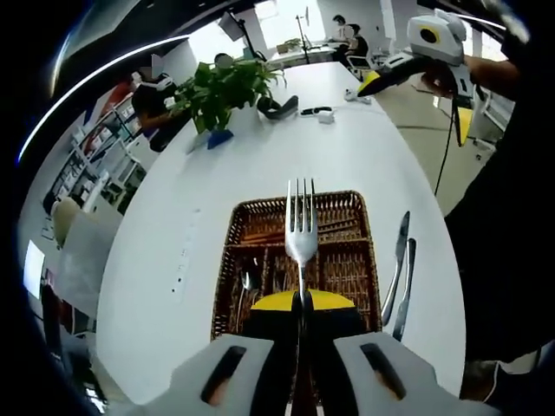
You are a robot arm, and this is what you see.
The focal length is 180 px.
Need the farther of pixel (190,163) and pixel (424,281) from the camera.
Pixel (190,163).
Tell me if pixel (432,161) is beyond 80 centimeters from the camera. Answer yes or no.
Yes.
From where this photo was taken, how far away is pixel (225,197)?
Approximately 46.6 centimeters.
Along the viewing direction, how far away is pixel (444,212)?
Approximately 100.3 centimeters.
